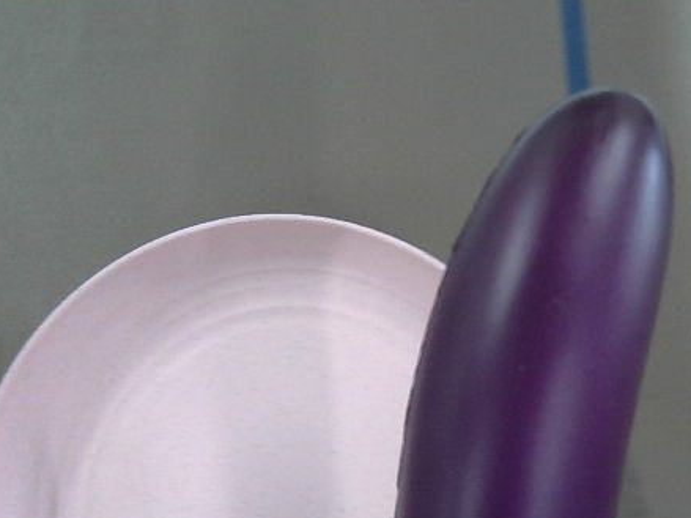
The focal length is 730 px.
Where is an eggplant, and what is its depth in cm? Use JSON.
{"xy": [539, 411], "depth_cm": 11.4}
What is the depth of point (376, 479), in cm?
29.7
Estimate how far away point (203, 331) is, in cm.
31.4
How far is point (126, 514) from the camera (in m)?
0.298
